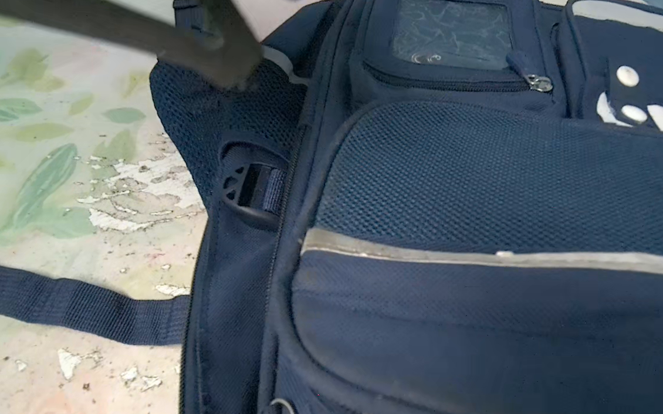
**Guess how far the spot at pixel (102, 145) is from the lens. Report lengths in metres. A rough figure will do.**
The depth is 0.30 meters.

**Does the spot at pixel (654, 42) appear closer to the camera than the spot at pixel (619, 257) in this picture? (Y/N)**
N

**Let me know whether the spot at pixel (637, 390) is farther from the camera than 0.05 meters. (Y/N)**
Y

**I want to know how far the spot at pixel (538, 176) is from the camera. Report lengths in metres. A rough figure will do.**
I'd say 0.14 meters.

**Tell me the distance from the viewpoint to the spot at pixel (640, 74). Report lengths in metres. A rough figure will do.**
About 0.24 meters from the camera.

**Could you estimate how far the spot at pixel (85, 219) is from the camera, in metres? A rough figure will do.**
The spot at pixel (85, 219) sits about 0.26 meters away.

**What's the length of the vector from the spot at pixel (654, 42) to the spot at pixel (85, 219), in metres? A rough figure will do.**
0.39 meters

